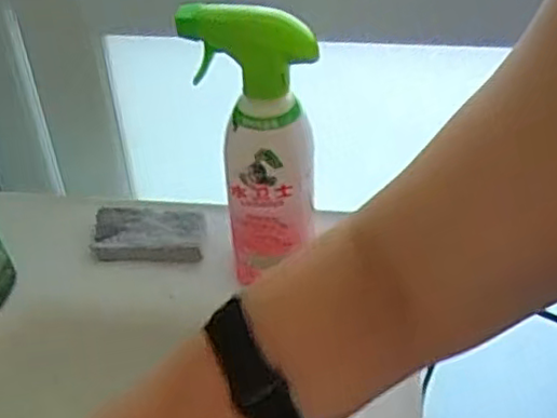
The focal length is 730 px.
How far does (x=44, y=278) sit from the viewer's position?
0.591 m

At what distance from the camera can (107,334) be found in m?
0.578

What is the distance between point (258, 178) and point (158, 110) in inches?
5.62

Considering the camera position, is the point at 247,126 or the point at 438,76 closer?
the point at 247,126

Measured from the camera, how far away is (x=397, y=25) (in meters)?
0.603

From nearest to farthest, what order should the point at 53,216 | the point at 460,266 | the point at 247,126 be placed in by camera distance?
the point at 460,266 < the point at 247,126 < the point at 53,216

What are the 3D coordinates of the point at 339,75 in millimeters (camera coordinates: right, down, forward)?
(52, -115, 626)

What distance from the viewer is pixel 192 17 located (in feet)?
1.531

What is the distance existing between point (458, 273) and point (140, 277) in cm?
32.8

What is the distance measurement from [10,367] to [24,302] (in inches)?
2.09

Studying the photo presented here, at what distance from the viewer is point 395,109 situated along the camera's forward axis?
637 millimetres

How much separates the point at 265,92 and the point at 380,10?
0.545 ft

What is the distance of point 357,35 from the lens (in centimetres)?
61.4

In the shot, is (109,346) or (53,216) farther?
(53,216)

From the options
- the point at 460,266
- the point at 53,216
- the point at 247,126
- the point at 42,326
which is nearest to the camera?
the point at 460,266

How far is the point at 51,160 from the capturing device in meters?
0.800

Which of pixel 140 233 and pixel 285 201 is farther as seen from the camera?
pixel 140 233

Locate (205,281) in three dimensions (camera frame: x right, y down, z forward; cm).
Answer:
(-6.0, 5.9, 59.8)

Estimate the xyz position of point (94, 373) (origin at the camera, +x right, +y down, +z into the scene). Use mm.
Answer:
(-143, 127, 566)

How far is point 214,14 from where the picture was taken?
0.467m

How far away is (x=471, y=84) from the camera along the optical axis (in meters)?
0.620

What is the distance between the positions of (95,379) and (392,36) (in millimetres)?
366

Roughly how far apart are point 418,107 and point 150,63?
234 millimetres
